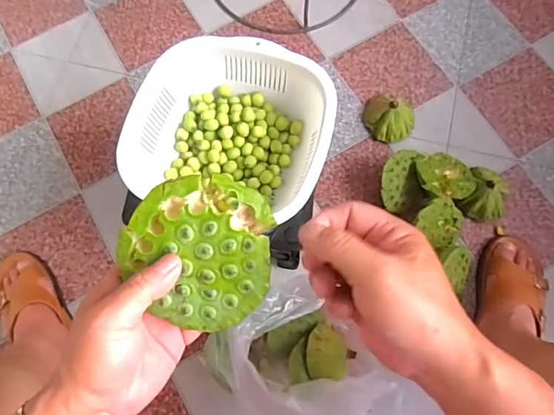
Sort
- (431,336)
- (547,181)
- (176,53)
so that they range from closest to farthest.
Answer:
(431,336) → (176,53) → (547,181)

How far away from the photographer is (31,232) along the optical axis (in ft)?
2.731

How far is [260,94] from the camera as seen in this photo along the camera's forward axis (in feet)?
2.214

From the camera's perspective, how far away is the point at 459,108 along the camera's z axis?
926 millimetres

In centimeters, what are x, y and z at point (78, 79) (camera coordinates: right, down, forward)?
(-41.3, -26.6, 91.7)

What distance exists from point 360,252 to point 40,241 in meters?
0.740

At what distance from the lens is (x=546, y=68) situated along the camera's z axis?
0.955 meters

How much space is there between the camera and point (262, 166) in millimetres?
648

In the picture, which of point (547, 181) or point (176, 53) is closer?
point (176, 53)

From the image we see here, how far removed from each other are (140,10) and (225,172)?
1.789ft

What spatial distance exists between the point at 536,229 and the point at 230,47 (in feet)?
2.083

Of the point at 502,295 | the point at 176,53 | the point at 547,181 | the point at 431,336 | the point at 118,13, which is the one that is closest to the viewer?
the point at 431,336

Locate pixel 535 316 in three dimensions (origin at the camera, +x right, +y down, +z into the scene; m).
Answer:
(0.406, 0.172, 0.732)

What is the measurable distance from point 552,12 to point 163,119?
878mm

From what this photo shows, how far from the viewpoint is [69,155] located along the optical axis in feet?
2.864

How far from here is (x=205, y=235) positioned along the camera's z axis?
12.29 inches

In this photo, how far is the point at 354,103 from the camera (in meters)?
0.912

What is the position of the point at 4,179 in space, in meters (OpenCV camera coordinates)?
(-0.533, -0.055, 0.856)

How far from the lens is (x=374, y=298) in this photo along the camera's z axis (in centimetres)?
28.0

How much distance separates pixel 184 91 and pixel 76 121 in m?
0.357

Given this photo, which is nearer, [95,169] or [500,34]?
[95,169]

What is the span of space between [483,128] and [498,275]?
0.306 m

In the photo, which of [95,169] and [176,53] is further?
[95,169]
